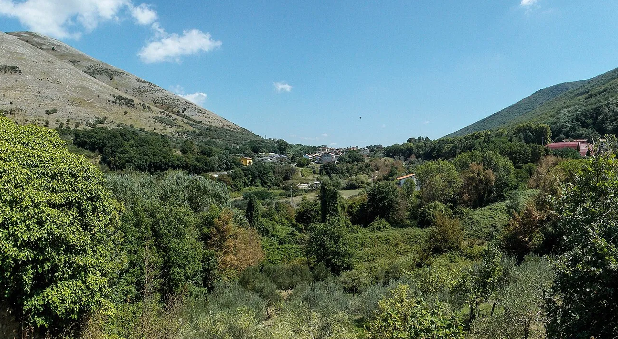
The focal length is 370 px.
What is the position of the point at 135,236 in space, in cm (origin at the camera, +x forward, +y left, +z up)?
(1552, 711, -288)

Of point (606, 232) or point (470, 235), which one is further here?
point (470, 235)

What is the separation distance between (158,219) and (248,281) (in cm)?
730

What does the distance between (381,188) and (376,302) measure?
27.8 m

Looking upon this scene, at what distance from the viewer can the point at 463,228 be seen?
33698mm

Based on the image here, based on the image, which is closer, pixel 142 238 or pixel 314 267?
pixel 142 238

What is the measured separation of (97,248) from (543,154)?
54201mm

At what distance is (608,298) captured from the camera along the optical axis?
3.83 metres

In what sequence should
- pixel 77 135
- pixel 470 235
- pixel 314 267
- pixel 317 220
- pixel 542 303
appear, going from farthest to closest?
pixel 77 135 → pixel 317 220 → pixel 470 235 → pixel 314 267 → pixel 542 303

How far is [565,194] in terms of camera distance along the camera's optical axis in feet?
18.4

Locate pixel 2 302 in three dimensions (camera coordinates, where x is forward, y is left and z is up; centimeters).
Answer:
(795, 646, -287)

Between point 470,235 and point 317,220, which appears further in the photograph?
point 317,220

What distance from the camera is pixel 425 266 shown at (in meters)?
17.8

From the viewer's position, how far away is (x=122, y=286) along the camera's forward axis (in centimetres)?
1239

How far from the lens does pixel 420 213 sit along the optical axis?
39.8m

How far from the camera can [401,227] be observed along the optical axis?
39.1 metres

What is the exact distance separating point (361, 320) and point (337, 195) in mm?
26311

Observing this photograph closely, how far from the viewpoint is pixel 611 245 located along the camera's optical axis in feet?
12.5

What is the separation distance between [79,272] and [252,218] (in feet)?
92.0

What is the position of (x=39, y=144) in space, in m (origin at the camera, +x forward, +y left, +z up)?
(9.59, 6.62, 0.54)

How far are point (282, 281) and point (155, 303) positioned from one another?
1051 cm

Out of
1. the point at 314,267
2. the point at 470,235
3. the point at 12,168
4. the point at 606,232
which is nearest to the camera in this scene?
the point at 606,232

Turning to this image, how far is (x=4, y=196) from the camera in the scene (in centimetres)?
728
